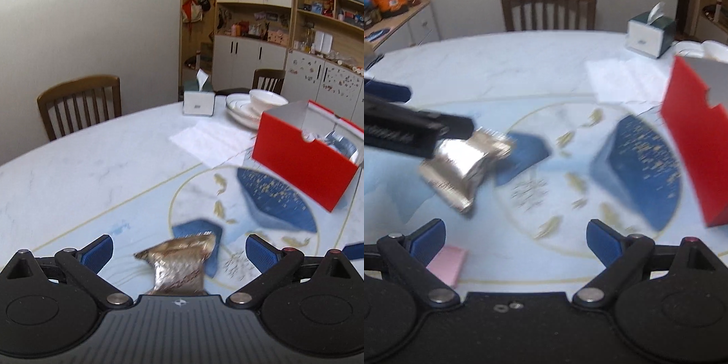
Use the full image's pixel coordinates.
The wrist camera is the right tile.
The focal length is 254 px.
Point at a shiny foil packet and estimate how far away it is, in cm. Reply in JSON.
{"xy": [465, 169], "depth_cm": 27.2}
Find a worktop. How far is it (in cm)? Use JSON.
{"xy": [489, 67], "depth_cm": 48.7}
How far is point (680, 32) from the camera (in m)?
2.347
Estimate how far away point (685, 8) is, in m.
2.101
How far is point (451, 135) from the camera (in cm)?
18.6
